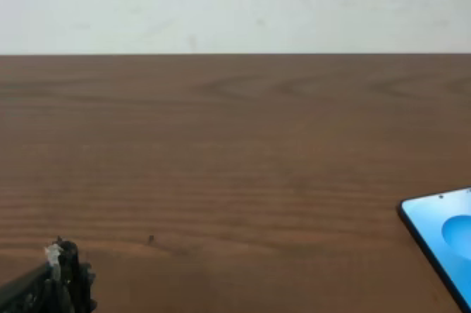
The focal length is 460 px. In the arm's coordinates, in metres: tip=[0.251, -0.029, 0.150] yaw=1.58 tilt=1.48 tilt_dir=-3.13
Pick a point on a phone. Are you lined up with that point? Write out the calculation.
Phone: at (467, 234)
Where the gripper would land if lowered vertically: below the picture
Offset right in the picture ≈ 0.125 m
Offset up in the picture ≈ 0.175 m
Picture right, in the arm's axes = (cos(yaw), sin(yaw)) = (cos(1.58), sin(1.58)) = (-0.009, 1.000)
Picture up, in the arm's axes = (-sin(yaw), cos(yaw)) = (-1.000, -0.009)
Move = offset right × picture right + offset up × picture up = 0.125 × (-0.009, 1.000) + 0.175 × (-1.000, -0.009) = (-0.176, 0.123) m
Goal = tip + move = (0.251, -0.029) + (-0.176, 0.123) = (0.075, 0.094) m
Length of the move = √((-0.176)² + 0.123²) = 0.215 m
Lined up (within 0.02 m)? 0.215 ≥ 0.02, so no
